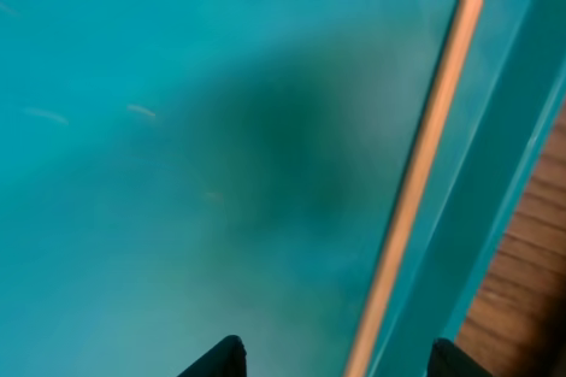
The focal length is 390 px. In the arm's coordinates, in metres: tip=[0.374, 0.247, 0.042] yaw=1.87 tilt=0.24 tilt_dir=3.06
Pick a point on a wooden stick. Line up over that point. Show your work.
Wooden stick: at (369, 331)
Spot straight below the gripper: (323, 286)
Error right in the image ≈ 0.017 m
Error up in the image ≈ -0.017 m
Image right, in the arm's axes = (cos(yaw), sin(yaw)) = (cos(1.87), sin(1.87)) = (-0.295, 0.956)
Image up, in the arm's axes = (-sin(yaw), cos(yaw)) = (-0.956, -0.295)
Move = error right × image right + error up × image up = 0.017 × (-0.295, 0.956) + (-0.017) × (-0.956, -0.295) = (0.011, 0.021) m
Goal = tip + move = (0.374, 0.247) + (0.011, 0.021) = (0.385, 0.268) m
Length of the move = √(0.011² + 0.021²) = 0.024 m
Lined up before the move (within 0.02 m)? 0.024 ≥ 0.02, so no
